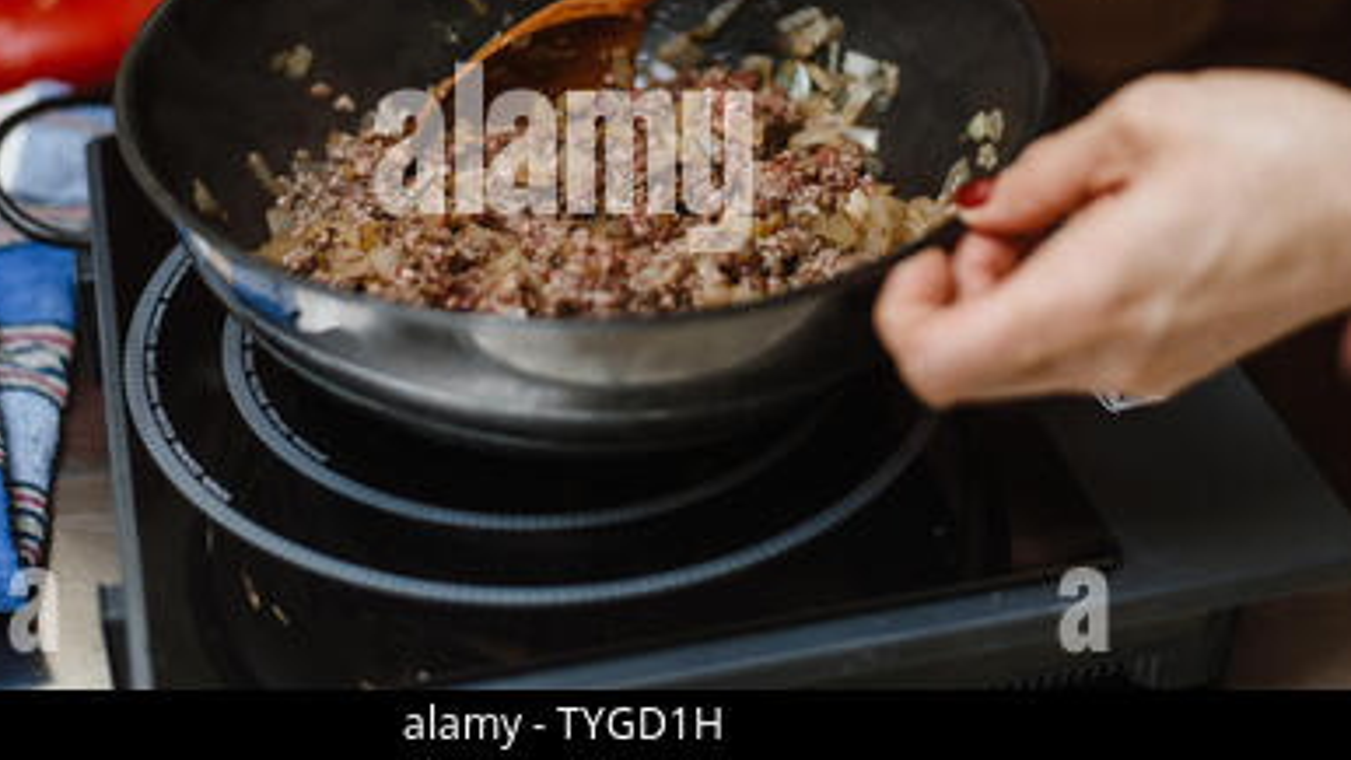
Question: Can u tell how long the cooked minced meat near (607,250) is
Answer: I'd guess 208 mm.

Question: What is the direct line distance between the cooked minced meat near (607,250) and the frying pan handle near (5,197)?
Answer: Estimated: 201 mm.

